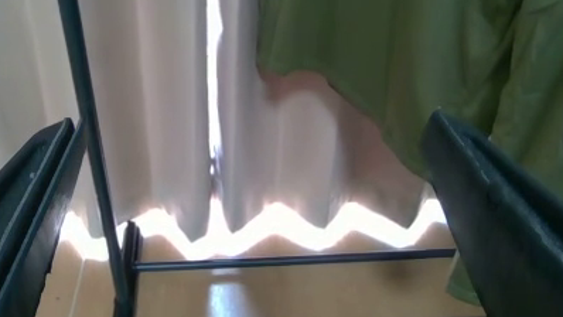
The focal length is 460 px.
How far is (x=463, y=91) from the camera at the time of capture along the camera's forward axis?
518 millimetres

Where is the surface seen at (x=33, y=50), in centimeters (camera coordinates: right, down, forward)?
(-40.6, -17.7, 70.3)

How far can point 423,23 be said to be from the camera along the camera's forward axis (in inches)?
19.73

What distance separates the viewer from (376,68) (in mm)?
618

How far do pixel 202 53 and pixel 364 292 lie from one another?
54.1cm

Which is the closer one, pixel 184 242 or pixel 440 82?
pixel 440 82

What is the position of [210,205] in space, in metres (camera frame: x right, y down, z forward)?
(-0.149, 0.095, 0.930)

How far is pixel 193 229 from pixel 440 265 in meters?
0.503

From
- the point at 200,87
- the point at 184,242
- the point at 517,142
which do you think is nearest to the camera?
the point at 517,142

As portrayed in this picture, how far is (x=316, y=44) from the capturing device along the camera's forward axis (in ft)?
2.188

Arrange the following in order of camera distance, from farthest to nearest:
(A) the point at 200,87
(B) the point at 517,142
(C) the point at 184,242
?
(C) the point at 184,242
(A) the point at 200,87
(B) the point at 517,142

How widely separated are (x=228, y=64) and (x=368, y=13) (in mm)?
243

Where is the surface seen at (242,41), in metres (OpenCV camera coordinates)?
(-0.063, -0.181, 0.710)

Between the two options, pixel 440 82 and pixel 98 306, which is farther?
pixel 98 306

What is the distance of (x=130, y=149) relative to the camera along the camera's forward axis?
2.797ft

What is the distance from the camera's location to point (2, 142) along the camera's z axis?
0.778 metres

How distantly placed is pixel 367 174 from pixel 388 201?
0.085 m

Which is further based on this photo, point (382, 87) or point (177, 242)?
point (177, 242)

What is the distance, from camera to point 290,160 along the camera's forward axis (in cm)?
92.0

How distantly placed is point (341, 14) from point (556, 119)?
0.954 feet

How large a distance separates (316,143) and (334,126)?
53 millimetres

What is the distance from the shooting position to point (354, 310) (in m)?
0.883

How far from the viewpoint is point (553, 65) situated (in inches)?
16.48
